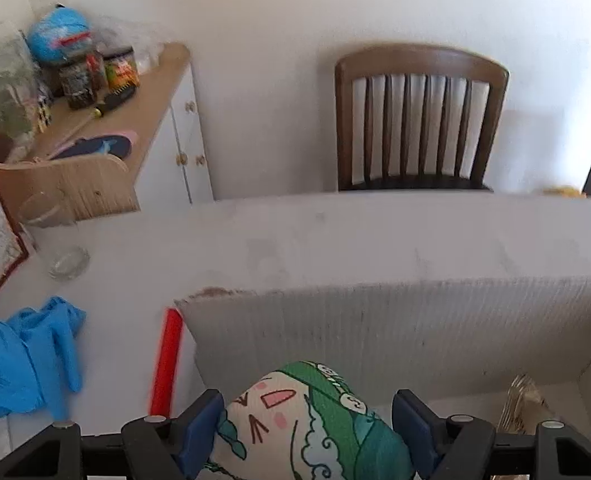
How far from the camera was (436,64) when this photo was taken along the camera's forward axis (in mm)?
912

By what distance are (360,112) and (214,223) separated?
68.6cm

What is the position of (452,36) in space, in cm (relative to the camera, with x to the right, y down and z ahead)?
(39.6, -54.2, 94.1)

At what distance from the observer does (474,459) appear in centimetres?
7.2

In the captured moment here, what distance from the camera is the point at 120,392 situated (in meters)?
0.276

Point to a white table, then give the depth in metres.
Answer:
(341, 239), 0.397 metres

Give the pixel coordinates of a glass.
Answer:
(59, 239)

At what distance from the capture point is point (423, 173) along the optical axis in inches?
43.65

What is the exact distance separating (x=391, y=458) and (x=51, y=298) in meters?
0.336

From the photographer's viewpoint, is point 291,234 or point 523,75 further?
point 523,75

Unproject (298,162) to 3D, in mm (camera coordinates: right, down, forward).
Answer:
(7, -215, 1148)

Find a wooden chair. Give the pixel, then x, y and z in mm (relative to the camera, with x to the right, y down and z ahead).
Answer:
[419,117], at (317, -327, 1027)

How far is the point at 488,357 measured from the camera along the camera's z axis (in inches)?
9.12

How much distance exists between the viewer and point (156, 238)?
0.412 metres

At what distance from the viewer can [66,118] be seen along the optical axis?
2.154 ft

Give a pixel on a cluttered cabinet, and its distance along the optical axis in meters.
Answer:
(146, 111), 0.637 meters

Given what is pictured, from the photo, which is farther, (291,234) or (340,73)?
(340,73)

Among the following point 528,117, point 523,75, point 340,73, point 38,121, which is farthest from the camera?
point 528,117

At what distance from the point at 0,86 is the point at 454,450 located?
73.3 centimetres

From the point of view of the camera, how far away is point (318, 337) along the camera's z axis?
0.218m

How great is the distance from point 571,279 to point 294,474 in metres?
0.185

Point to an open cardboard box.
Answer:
(413, 312)
